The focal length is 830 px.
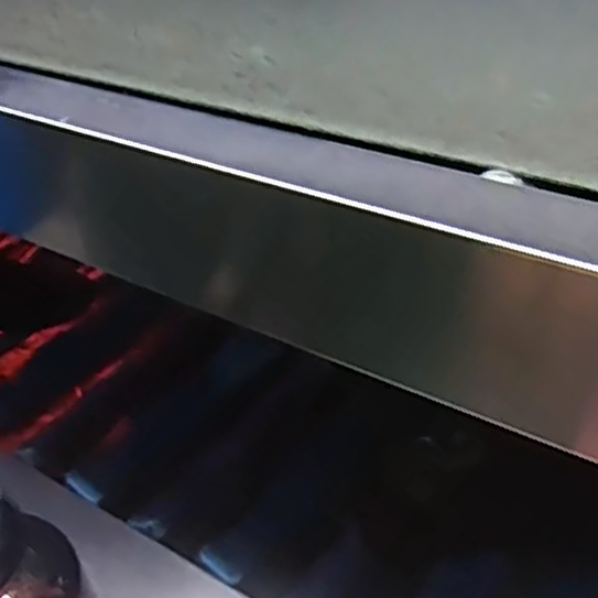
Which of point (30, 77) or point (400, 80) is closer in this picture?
point (400, 80)

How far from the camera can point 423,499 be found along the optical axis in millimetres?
779

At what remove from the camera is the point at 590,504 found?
735mm

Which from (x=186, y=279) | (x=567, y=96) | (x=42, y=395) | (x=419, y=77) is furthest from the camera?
(x=42, y=395)

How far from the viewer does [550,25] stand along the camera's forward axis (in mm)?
493

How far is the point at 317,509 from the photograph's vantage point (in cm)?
80.8

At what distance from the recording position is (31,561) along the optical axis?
54.2cm

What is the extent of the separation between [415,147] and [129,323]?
30.56 inches

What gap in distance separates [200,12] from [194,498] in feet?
1.60

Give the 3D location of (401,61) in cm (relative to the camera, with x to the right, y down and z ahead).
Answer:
(5.8, -13.1, 47.5)

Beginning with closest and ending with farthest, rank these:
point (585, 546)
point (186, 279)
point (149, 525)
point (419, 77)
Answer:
point (419, 77) < point (186, 279) < point (585, 546) < point (149, 525)

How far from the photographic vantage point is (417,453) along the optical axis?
80.8 centimetres

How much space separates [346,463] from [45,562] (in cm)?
35.1

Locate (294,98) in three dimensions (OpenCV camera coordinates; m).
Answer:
(-0.002, -0.103, 0.442)

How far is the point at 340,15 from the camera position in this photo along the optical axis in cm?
54.4

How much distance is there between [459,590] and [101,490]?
1.306 feet

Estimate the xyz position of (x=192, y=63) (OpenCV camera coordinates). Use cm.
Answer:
(-6.1, -13.4, 49.3)

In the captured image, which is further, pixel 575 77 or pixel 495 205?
pixel 575 77

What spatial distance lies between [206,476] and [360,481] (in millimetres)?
168

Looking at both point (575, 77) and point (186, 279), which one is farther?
point (186, 279)

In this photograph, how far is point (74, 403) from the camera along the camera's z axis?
1076mm

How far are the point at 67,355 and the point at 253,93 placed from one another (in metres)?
0.68

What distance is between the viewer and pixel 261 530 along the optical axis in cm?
80.7
